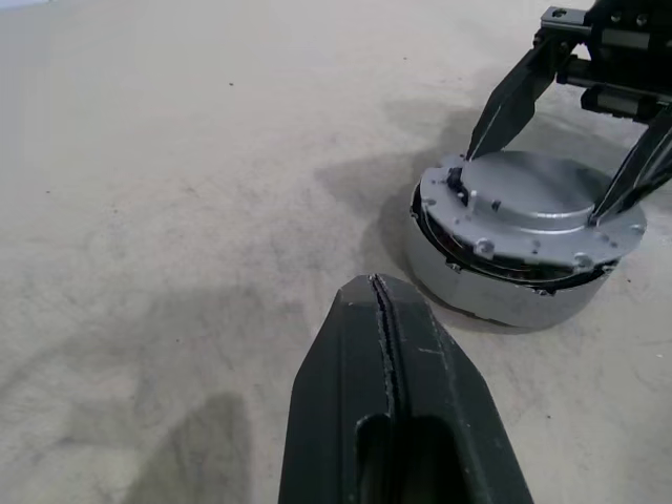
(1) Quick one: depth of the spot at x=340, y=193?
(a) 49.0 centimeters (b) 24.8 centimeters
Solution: b
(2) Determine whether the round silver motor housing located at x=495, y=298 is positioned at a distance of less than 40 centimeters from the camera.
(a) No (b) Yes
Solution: b
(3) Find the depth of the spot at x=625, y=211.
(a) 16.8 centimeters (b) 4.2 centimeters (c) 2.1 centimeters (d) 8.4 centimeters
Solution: a
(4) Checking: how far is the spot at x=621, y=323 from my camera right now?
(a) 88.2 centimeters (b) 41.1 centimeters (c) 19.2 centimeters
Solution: c
